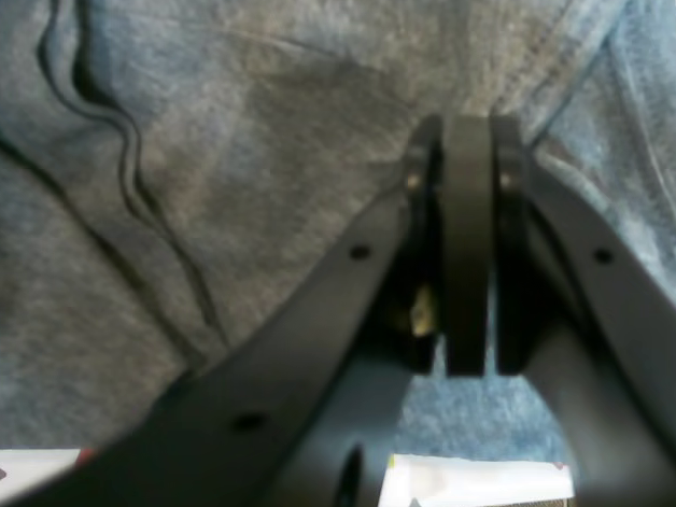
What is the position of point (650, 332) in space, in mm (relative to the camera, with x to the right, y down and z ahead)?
(37, 10, 65)

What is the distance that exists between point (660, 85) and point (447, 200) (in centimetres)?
9.4

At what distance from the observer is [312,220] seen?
6.48 inches

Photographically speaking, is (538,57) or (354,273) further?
(538,57)

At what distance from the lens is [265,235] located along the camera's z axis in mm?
167

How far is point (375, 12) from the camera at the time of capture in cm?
15.6

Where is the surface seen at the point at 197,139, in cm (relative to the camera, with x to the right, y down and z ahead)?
(-3.7, -3.2, 17.3)

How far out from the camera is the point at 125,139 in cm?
17.0

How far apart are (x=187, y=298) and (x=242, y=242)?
0.02 m

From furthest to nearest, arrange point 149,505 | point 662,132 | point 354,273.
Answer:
1. point 662,132
2. point 354,273
3. point 149,505

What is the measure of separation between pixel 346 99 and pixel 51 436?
124 mm

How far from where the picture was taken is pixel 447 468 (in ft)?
0.62

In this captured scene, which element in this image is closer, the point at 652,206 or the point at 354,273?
the point at 354,273

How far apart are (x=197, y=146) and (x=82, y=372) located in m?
0.07

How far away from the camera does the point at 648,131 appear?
0.483ft

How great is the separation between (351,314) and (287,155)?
3.92 inches

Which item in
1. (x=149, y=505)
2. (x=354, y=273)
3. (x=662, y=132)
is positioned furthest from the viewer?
(x=662, y=132)

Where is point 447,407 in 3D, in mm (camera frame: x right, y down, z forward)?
(30, 42, 161)

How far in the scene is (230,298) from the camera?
0.565 feet

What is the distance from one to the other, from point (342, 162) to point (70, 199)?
0.07m

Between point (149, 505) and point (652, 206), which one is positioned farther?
point (652, 206)

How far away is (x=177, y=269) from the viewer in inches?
6.79

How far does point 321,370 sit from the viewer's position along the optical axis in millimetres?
69
